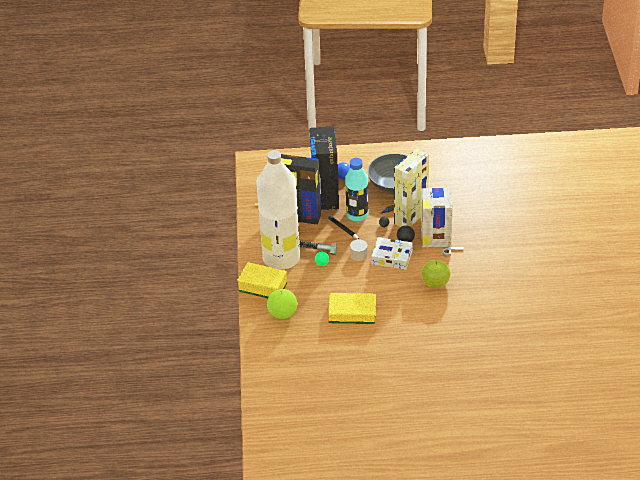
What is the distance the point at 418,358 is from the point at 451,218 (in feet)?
1.221

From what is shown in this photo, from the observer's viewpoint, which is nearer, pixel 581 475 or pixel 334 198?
pixel 581 475

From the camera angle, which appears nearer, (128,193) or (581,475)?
(581,475)

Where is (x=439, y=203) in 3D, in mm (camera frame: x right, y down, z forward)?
(274, -84, 3515)

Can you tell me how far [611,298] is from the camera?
3.447 metres

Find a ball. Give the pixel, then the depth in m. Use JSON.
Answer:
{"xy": [405, 233], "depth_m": 3.570}

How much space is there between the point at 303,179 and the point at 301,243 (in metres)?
0.150

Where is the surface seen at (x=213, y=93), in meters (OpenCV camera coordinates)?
(-0.383, -0.527, 5.508)

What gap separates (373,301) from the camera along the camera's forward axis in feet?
11.224

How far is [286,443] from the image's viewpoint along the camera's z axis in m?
3.173

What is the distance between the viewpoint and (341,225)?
363.8 cm

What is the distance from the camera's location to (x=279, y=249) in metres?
3.505

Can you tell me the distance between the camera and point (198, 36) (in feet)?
18.917

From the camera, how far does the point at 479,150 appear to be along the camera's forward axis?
3.838m

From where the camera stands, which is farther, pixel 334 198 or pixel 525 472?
pixel 334 198

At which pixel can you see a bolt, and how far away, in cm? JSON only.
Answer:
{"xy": [320, 246], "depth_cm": 357.5}

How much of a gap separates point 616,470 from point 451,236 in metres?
0.728

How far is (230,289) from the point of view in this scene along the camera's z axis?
4.778 metres

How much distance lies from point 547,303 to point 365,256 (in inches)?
17.13
